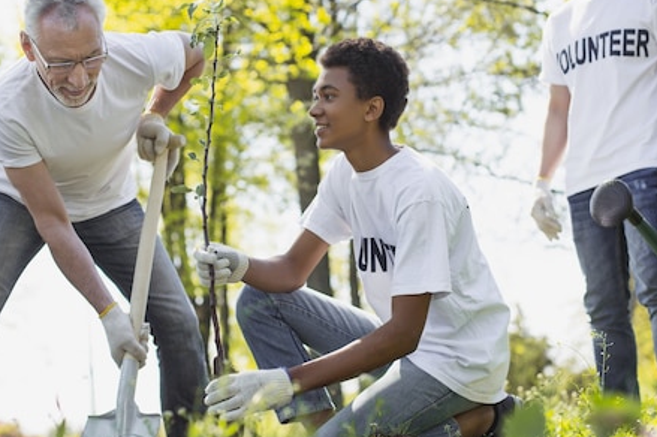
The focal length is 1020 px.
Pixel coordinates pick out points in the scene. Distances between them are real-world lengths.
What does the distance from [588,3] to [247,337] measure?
1757 mm

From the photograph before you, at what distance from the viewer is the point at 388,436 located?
2.92 meters

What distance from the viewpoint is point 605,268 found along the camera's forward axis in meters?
3.58

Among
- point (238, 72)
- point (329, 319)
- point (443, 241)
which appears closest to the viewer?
point (443, 241)

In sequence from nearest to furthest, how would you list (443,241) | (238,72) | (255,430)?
(255,430), (443,241), (238,72)

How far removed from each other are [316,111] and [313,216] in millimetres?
451

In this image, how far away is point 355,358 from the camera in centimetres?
283

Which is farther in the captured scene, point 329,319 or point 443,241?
point 329,319

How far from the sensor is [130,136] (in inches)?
140

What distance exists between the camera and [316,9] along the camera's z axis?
963 cm

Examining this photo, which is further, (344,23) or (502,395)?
(344,23)

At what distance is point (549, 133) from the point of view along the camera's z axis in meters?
4.03

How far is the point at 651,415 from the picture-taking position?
324 cm

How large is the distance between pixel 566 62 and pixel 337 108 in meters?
1.09

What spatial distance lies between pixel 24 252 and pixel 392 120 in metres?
1.30

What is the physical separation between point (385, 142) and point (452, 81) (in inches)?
275

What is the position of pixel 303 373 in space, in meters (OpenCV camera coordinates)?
(-0.07, 0.43, 2.85)

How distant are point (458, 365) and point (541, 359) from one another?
36.4 ft

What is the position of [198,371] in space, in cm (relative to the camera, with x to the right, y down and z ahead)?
(-45, 53, 354)

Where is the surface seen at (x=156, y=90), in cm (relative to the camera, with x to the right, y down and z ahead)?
(-65, -48, 381)

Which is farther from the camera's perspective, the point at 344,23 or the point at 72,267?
the point at 344,23

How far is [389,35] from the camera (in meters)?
9.88

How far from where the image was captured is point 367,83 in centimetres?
325
